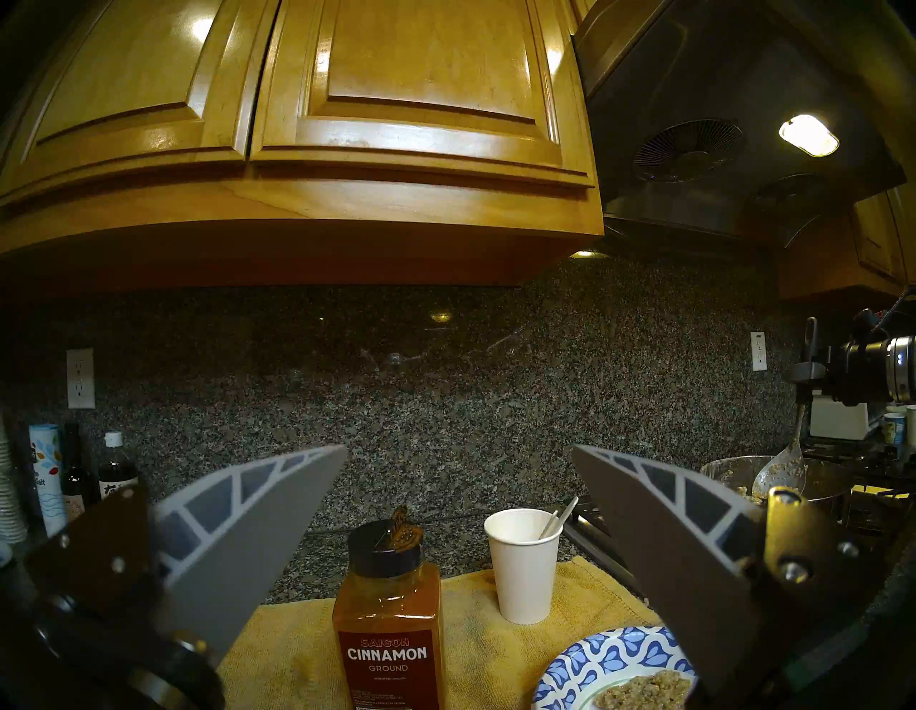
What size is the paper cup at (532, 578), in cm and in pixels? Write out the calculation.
Actual span ~ 12.7 cm
Edge pixels: (519, 508), (540, 621)
Span in pixels = sqrt((540 - 519)**2 + (621 - 508)**2) = 115 px
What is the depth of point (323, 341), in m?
0.621
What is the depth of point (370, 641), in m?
0.206
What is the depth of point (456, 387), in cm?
67.5
